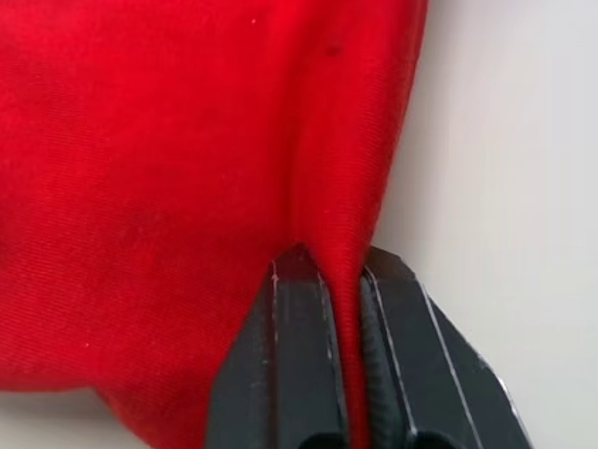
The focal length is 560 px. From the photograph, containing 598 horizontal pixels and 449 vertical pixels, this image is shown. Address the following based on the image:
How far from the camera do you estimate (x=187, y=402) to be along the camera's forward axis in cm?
8.5

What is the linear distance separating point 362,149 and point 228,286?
0.104ft

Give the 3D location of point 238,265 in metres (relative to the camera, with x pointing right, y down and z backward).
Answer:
(-0.010, 0.007, -0.095)

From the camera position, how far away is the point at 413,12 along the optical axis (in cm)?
10.0

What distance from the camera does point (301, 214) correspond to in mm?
91

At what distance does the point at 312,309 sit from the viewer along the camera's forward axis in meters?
0.07

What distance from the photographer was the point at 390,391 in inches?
2.51

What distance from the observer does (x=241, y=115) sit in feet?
0.36

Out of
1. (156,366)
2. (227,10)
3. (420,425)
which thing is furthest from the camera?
(227,10)

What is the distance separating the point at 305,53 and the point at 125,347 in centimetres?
6.6

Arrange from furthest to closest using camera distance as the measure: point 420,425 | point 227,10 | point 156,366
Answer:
point 227,10, point 156,366, point 420,425

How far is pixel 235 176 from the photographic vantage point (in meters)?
0.10

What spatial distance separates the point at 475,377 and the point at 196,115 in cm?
7.3

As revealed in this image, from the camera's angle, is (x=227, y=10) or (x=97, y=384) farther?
(x=227, y=10)

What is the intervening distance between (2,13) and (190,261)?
0.261ft

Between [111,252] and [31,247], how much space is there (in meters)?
0.01

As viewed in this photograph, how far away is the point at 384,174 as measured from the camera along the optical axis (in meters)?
0.09

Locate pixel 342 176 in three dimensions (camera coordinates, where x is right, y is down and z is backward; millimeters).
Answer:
(6, -7, -84)

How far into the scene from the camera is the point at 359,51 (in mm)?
97

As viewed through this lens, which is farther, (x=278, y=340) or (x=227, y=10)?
(x=227, y=10)

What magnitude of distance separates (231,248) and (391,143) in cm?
3.2

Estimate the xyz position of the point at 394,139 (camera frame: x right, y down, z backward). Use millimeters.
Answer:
(15, -14, -90)
